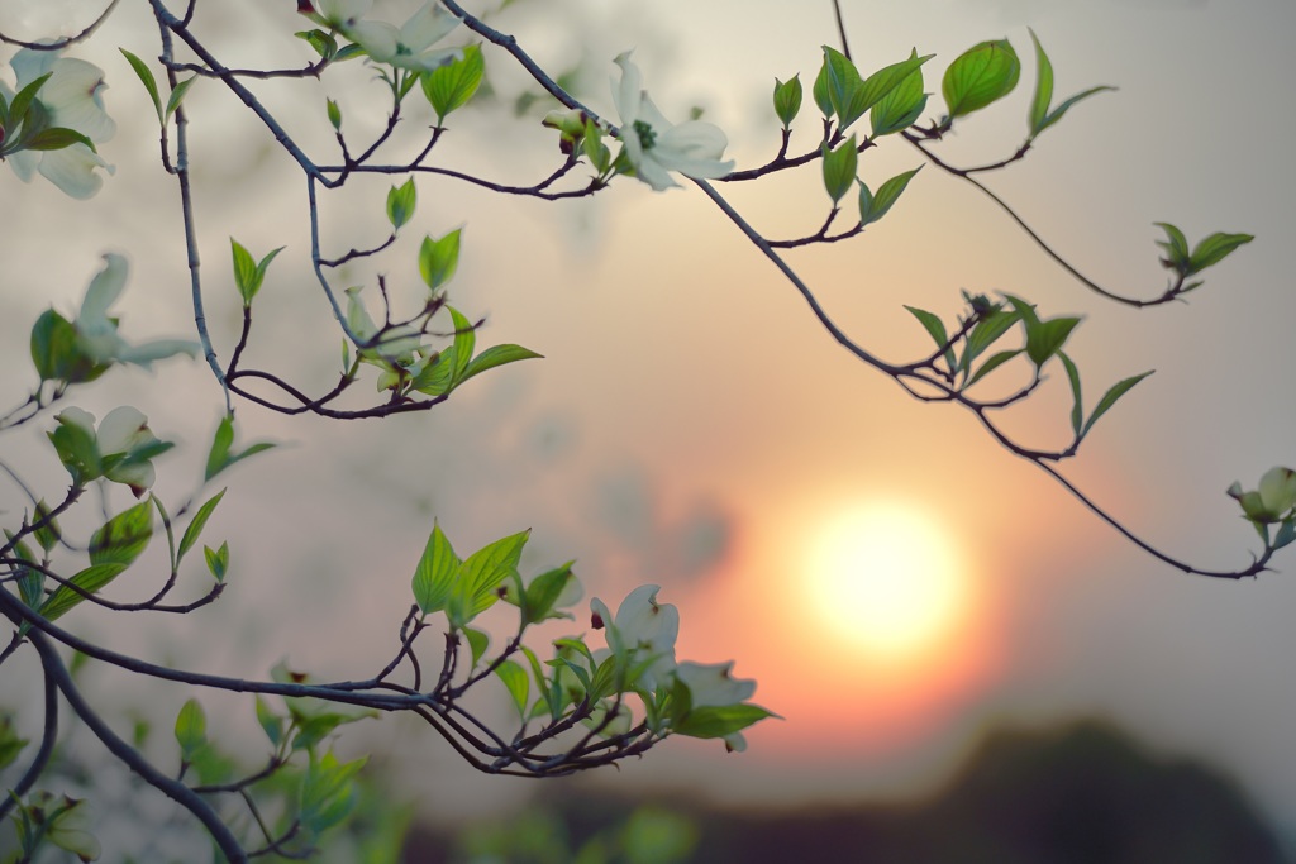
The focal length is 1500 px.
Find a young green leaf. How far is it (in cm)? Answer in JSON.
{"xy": [436, 573], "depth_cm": 62.8}
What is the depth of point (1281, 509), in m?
0.767
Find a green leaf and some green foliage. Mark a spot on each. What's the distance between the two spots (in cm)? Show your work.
Green leaf: pixel (1046, 94), depth ≈ 70.7 cm
Green foliage: pixel (980, 76), depth ≈ 68.9 cm
Difference in the image plane ≈ 3.5 cm
Depth difference = 70.7 - 68.9 = 1.8 cm
Distance = sqrt(difference in the image plane^2 + depth difference^2) = sqrt(3.5^2 + 1.8^2) = 3.9 cm
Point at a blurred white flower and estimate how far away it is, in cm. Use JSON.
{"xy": [663, 137], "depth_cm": 64.8}
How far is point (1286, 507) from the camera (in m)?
0.766
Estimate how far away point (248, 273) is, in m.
0.698
